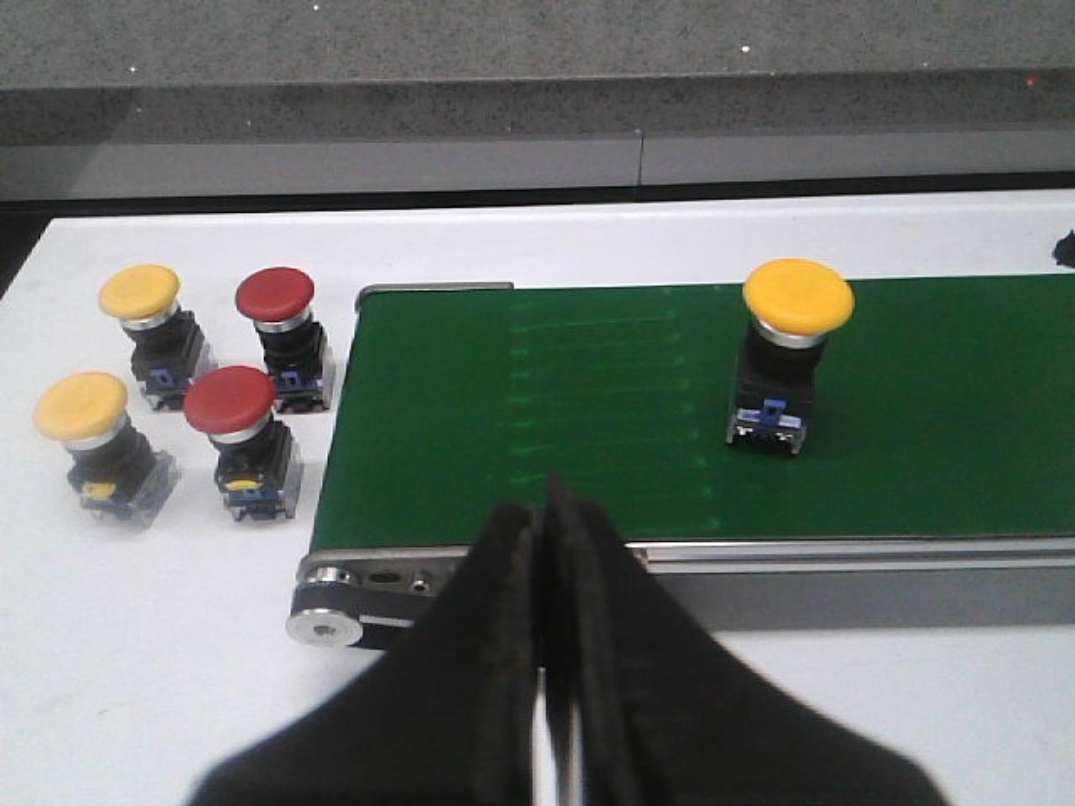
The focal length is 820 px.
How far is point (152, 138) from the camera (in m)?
0.544
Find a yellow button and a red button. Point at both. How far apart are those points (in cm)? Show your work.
Yellow button: at (800, 298), depth ≈ 30.7 cm
Red button: at (274, 294), depth ≈ 40.9 cm
Offset in the image plane ≈ 22.8 cm
Depth offset = 40.9 - 30.7 = 10.2 cm
Total distance = √(offset in the image plane² + depth offset²) = √(22.8² + 10.2²) = 25.0 cm
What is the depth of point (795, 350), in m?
0.312
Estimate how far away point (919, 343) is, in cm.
38.2
